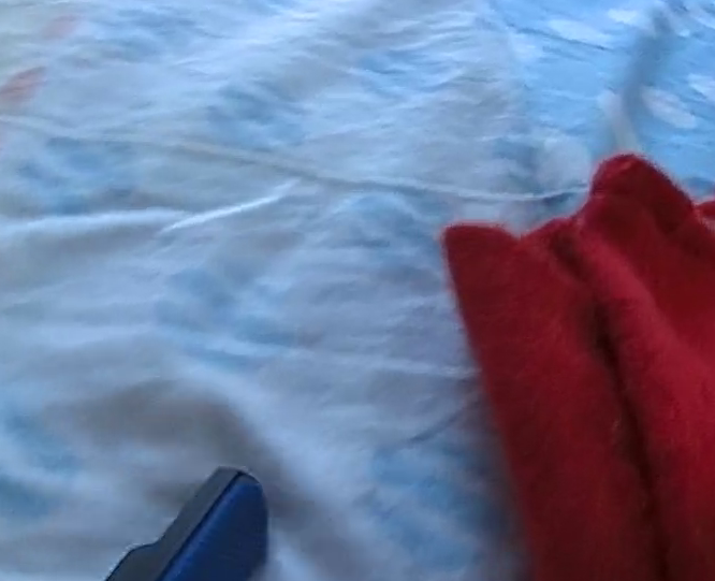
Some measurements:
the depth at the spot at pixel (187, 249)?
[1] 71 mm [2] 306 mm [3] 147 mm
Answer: 3
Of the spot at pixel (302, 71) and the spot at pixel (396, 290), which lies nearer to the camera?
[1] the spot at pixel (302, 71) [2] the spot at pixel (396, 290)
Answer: 2
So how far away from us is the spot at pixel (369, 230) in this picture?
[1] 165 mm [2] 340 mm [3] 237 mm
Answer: 1
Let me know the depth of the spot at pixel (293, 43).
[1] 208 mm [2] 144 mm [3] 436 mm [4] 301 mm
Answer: 1
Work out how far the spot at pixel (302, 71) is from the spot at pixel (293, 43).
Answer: 16 mm.
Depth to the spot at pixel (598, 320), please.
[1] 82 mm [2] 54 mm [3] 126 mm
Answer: 3
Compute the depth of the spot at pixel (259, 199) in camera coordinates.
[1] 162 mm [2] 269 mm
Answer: 1
